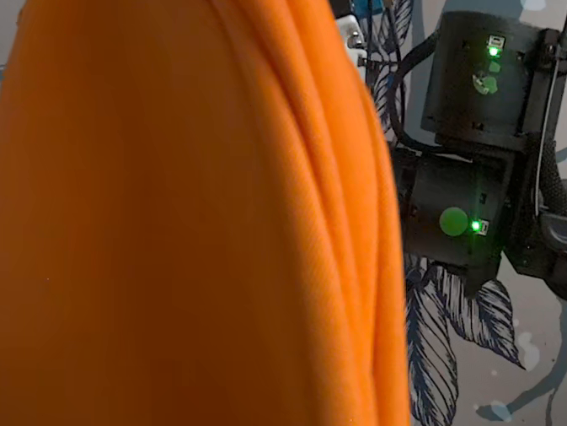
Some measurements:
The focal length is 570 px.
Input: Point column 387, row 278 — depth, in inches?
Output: 2.9 in
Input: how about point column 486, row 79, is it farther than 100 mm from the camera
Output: yep
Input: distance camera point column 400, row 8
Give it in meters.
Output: 0.671 m
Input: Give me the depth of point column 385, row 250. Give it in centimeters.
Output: 7.6 cm
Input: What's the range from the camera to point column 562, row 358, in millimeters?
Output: 615 mm
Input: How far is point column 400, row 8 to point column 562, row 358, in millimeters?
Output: 423 mm
